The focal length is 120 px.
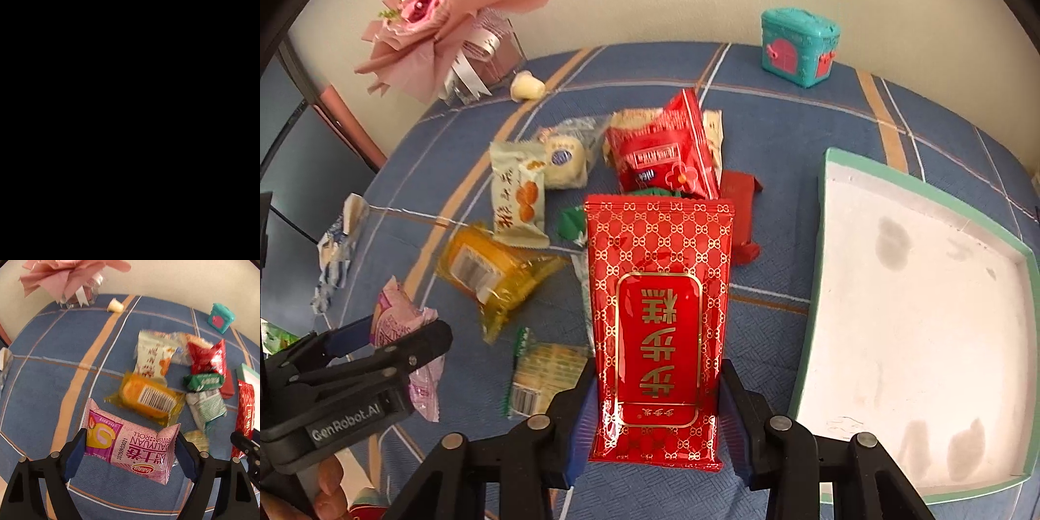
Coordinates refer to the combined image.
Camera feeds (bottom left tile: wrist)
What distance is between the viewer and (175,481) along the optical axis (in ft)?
0.463

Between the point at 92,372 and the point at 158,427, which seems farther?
the point at 92,372

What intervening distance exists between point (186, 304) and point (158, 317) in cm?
22.3

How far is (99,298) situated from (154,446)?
48.9 centimetres

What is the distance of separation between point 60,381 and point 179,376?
8.83 inches

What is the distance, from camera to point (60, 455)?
0.065m

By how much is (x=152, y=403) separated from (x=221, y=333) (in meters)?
0.379

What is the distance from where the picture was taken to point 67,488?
0.425 ft

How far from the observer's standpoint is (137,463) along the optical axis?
0.087 metres

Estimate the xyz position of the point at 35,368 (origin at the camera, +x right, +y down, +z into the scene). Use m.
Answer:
(-0.219, -0.053, 0.221)

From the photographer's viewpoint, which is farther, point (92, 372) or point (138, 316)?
point (138, 316)

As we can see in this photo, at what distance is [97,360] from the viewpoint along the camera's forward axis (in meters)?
0.228

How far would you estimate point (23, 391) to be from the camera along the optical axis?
197mm

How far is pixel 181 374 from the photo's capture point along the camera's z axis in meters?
0.220

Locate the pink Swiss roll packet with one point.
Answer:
[129, 440]

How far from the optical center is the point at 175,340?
197 mm

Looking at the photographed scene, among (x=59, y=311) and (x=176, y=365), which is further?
(x=59, y=311)

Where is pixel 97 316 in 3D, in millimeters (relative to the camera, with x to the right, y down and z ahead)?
(-92, -212, 297)
